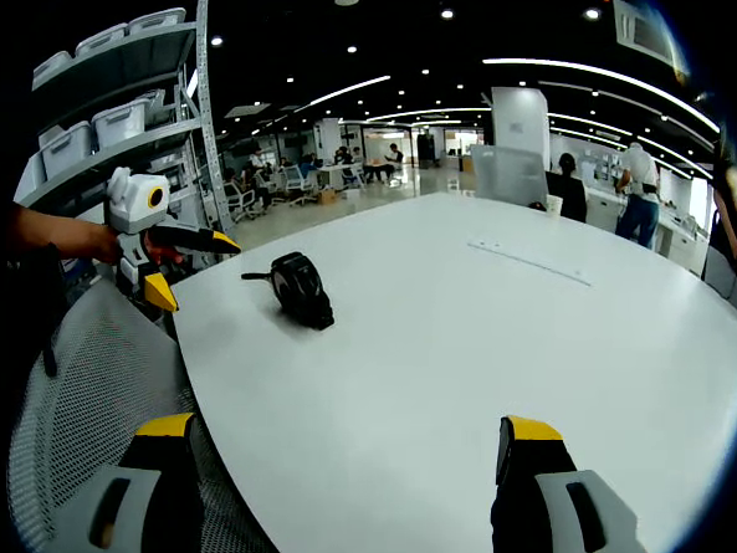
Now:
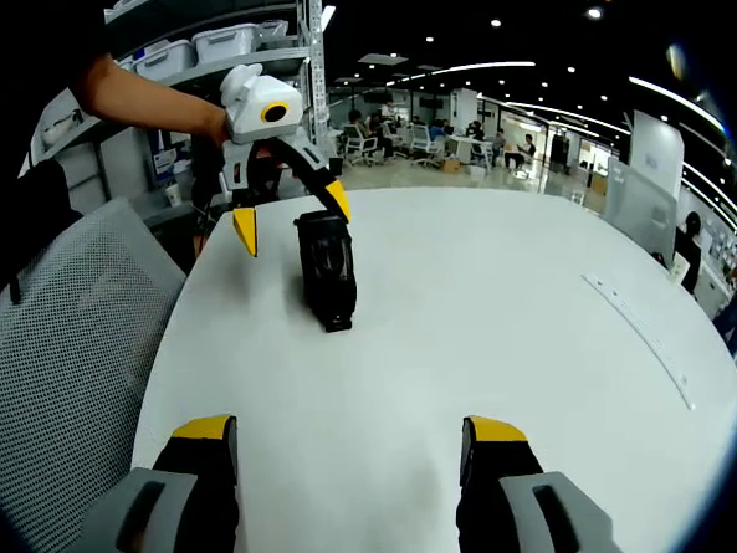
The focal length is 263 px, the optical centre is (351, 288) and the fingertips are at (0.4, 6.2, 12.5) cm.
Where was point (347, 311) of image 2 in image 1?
[328, 311]
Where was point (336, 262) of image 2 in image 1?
[314, 282]
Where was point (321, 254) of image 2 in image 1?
[302, 279]
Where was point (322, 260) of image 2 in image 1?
[303, 283]
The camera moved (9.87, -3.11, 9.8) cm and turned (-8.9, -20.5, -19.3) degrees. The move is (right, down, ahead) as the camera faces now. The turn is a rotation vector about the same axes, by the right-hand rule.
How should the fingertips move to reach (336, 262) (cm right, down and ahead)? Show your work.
Same point in image 1: (314, 282)
Lens distortion: small
Without the rotation = (314, 282) rotated by (8.9, 20.5, 19.3) degrees = (419, 244)
Disparity in x = 419 - 336 = 83 px
Pixels from centre = 419 - 351 = 68 px
Depth = (focal length * move right - pixels from centre * move ahead) / disparity = (263 * 9.87 - 68 * 9.8) / 83 = (2595.81 - 666.4) / 83 = 1929.41 / 83 = 23.2 cm
Right of the camera = (x - centre x) * depth / focal length = (336 - 351) * 23.2 / 263 = -1.3 cm
Down from the camera = (y - centre y) * depth / focal length = (262 - 288) * 23.2 / 263 = -2.3 cm
Offset = (right, down, depth) - fingertips = (-1.3, -2.3, 23.2) - (0.4, 6.2, 12.5) = (-1.7, -8.5, 10.7) cm
If I closed now, would that point be between the fingertips? no
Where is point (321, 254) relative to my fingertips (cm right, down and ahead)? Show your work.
Same point in image 1: (302, 279)
Lens distortion: small
Without the rotation = (302, 279) rotated by (8.9, 20.5, 19.3) degrees = (408, 238)
Disparity in x = 408 - 321 = 87 px
Pixels from centre = 408 - 351 = 57 px
Depth = (focal length * move right - pixels from centre * move ahead) / disparity = (263 * 9.87 - 57 * 9.8) / 87 = (2595.81 - 558.6) / 87 = 2037.21 / 87 = 23.4 cm
Right of the camera = (x - centre x) * depth / focal length = (321 - 351) * 23.4 / 263 = -2.7 cm
Down from the camera = (y - centre y) * depth / focal length = (254 - 288) * 23.4 / 263 = -3.0 cm
Offset = (right, down, depth) - fingertips = (-2.7, -3.0, 23.4) - (0.4, 6.2, 12.5) = (-3.1, -9.2, 10.9) cm
If I closed now, would that point be between the fingertips? no
